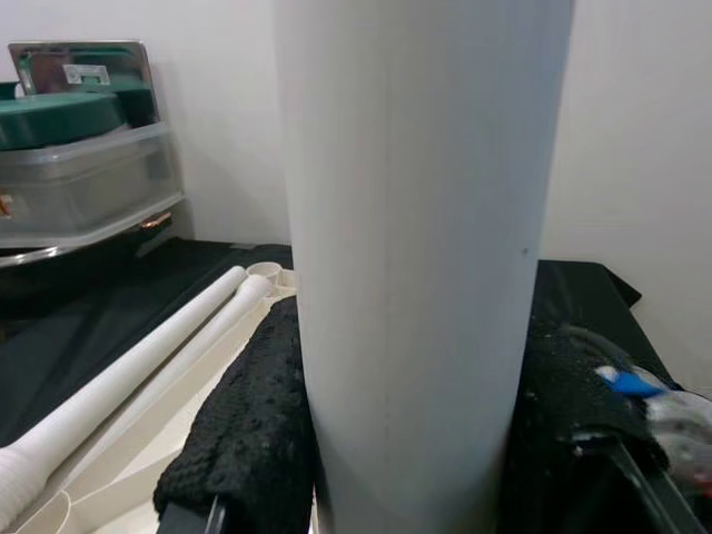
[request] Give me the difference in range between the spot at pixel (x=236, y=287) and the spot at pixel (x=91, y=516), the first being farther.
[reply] about 281mm
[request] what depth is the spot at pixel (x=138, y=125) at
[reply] about 746mm
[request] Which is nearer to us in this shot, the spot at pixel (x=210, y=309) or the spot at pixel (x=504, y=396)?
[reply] the spot at pixel (x=504, y=396)
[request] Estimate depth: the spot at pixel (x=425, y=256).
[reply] about 53mm
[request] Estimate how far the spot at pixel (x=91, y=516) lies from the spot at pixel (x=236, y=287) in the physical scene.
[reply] about 324mm
